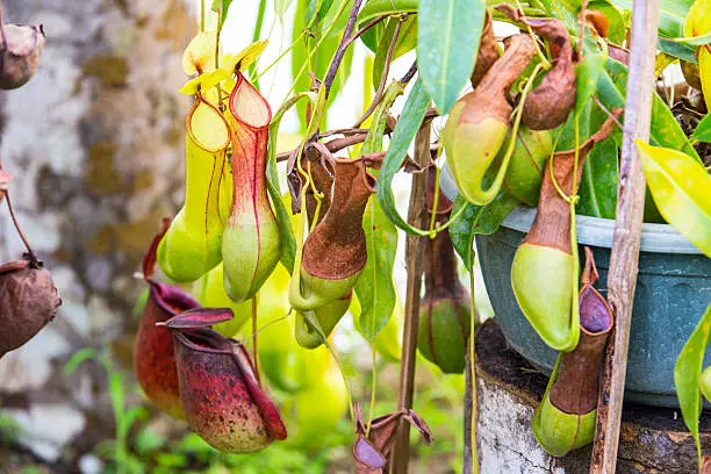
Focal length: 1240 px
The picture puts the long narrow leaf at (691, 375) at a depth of 61.4 cm.
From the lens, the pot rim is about 65.7 cm away.
